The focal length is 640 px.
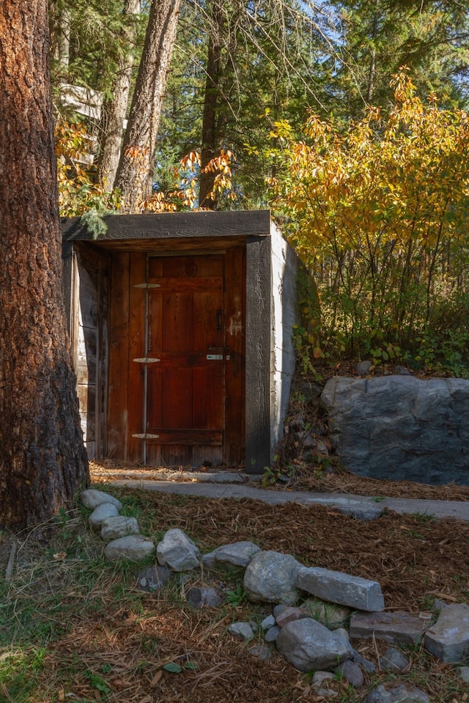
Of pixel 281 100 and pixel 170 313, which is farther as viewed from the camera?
pixel 281 100

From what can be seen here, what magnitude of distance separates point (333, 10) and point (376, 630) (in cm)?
1005

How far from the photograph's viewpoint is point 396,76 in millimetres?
7199

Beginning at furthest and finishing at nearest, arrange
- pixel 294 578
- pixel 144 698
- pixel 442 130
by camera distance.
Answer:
pixel 442 130 > pixel 294 578 > pixel 144 698

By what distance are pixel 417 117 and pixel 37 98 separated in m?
4.44

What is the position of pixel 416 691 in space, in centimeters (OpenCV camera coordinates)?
(70, 130, 246)

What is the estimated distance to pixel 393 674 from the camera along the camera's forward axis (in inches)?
101

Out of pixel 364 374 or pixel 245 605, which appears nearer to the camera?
pixel 245 605

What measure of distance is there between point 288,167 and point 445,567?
5.40 metres

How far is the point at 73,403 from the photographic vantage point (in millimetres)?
3820

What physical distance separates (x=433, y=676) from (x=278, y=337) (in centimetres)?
343

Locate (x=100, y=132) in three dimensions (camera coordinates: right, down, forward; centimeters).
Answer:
(-230, -375, 1095)

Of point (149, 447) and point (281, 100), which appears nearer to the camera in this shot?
point (149, 447)

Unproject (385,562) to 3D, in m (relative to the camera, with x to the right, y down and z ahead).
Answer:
(0.77, 1.07, 3.26)

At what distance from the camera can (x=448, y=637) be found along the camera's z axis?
8.59 ft

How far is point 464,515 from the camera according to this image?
13.4 ft

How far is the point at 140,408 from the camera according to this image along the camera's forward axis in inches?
245

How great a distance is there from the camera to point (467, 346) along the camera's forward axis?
263 inches

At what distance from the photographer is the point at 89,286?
6.01 metres

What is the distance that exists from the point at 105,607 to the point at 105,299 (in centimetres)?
377

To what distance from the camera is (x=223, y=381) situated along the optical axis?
19.8 feet

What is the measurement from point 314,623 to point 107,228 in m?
3.86

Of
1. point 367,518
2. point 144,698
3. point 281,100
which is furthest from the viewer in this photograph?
point 281,100
